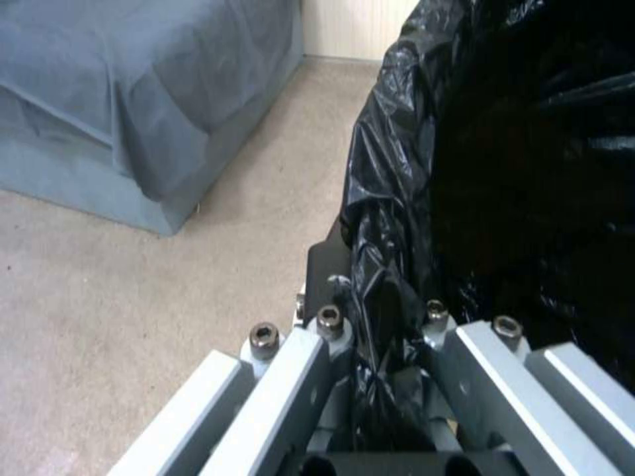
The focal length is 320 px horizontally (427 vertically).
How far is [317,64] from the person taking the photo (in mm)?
1126

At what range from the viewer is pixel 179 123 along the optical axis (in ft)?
1.80

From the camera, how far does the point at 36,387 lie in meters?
0.51

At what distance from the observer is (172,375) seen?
501 mm

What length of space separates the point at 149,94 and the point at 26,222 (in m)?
0.50

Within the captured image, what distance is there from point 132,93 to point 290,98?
22.42 inches

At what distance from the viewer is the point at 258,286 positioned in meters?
0.59

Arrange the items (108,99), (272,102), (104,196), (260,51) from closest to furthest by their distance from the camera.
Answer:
(108,99), (104,196), (260,51), (272,102)

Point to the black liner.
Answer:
(397, 277)

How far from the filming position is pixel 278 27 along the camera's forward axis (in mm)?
862

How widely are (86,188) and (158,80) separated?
31.0 cm

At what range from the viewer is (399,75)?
11.9cm

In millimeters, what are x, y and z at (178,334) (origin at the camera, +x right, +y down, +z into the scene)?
(-232, 116, 542)

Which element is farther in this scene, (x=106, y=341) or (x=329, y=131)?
(x=329, y=131)

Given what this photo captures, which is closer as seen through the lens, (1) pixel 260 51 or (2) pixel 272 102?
(1) pixel 260 51

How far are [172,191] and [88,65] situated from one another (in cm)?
18.6

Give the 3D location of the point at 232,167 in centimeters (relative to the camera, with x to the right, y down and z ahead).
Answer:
(-21.1, -14.0, 81.0)

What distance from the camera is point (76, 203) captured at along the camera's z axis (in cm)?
73.5
